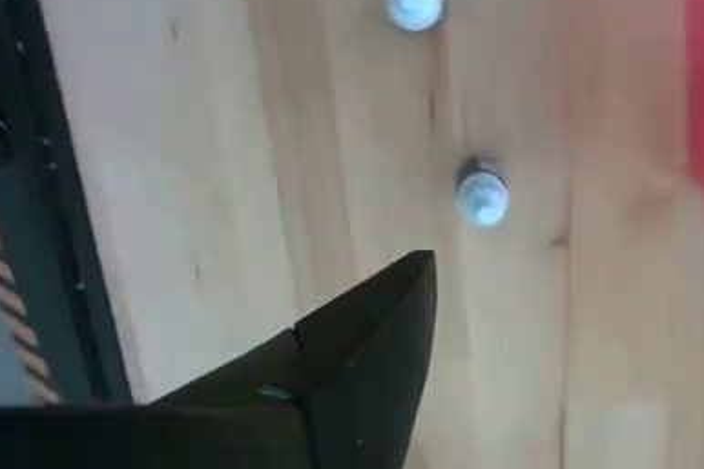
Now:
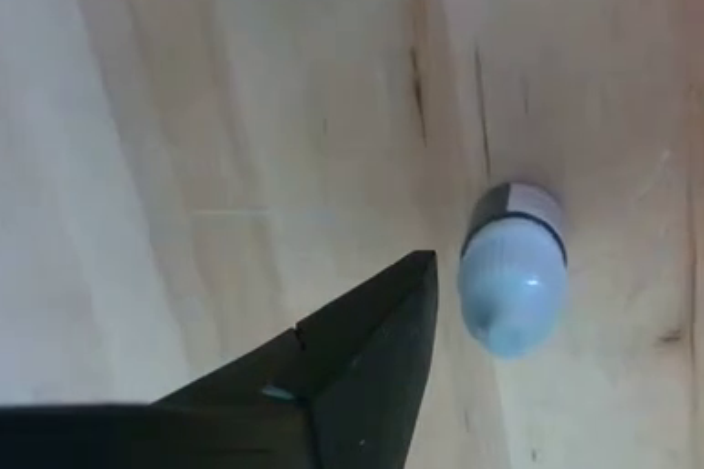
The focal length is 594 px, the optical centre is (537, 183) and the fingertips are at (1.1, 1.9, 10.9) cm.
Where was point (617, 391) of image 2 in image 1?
[527, 274]
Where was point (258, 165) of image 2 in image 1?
[343, 143]
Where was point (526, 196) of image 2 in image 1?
[487, 161]
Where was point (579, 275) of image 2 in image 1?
[509, 205]
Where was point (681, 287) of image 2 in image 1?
[563, 212]
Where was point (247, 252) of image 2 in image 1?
[329, 189]
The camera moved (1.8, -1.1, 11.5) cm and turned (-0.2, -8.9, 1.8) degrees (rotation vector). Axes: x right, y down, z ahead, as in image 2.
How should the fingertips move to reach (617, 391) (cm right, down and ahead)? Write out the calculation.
In image 1: (527, 274)
Lens distortion: small
Corrected for the turn = (527, 274) rotated by (0.2, 8.9, -1.8) degrees = (623, 272)
Parallax in y = 272 - 391 = -119 px
Pixels from centre = 272 - 183 = 89 px
Depth = (focal length * move down - pixels from centre * move ahead) / parallax = (594 * (-1.1) - 89 * 11.5) / (-119) = (-653.4 - 1023.5) / (-119) = -1676.9 / (-119) = 14.1 cm
Right of the camera = (x - centre x) * depth / focal length = (617 - 537) * 14.1 / 594 = 1.9 cm
Down from the camera = (y - centre y) * depth / focal length = (391 - 183) * 14.1 / 594 = 4.9 cm
From the fingertips = (right, down, depth) - fingertips = (1.9, 4.9, 14.1) - (1.1, 1.9, 10.9) = (0.8, 3.0, 3.2) cm
Is that point where the fingertips would close? no
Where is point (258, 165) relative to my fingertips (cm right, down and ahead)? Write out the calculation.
In image 1: (343, 143)
Lens distortion: small
Corrected for the turn = (343, 143) rotated by (0.2, 8.9, -1.8) degrees = (440, 147)
Parallax in x = 440 - 258 = 182 px
Pixels from centre = 440 - 537 = -97 px
Depth = (focal length * move right - pixels from centre * move ahead) / parallax = (594 * 1.8 - (-97) * 11.5) / 182 = (1069.2 - (-1115.5)) / 182 = 2184.7 / 182 = 12.0 cm
Right of the camera = (x - centre x) * depth / focal length = (258 - 537) * 12.0 / 594 = -5.6 cm
Down from the camera = (y - centre y) * depth / focal length = (165 - 183) * 12.0 / 594 = -0.4 cm
From the fingertips = (right, down, depth) - fingertips = (-5.6, -0.4, 12.0) - (1.1, 1.9, 10.9) = (-6.7, -2.3, 1.1) cm
Is that point where the fingertips would close? no
